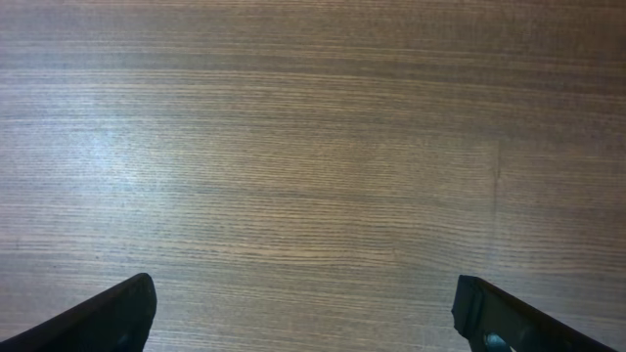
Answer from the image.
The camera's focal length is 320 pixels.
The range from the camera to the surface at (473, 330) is 8.7 cm.
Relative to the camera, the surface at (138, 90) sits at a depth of 26.0 cm.
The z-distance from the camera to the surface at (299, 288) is 24.4 cm.
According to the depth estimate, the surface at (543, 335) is 6.3 cm from the camera.
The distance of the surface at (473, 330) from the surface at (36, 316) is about 31.3 cm.
